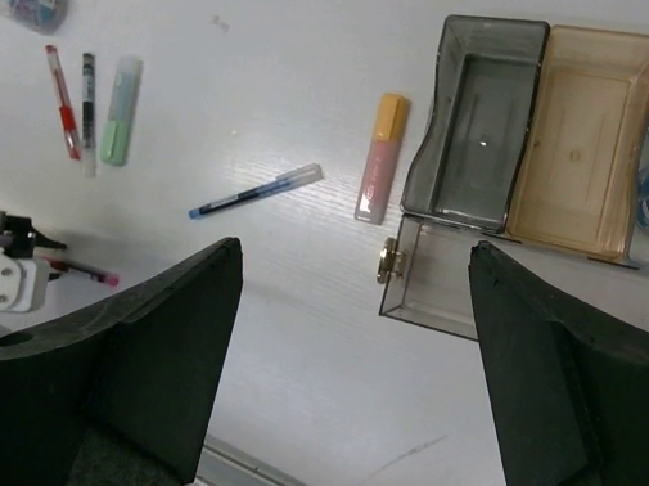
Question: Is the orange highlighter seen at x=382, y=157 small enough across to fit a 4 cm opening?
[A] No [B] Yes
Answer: B

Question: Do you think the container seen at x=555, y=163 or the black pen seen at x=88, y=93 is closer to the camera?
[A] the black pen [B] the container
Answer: B

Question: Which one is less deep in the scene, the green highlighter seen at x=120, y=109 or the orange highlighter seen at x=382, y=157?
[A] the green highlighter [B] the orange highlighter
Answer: B

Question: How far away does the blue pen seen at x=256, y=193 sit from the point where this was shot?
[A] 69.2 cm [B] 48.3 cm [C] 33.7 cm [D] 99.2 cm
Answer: B

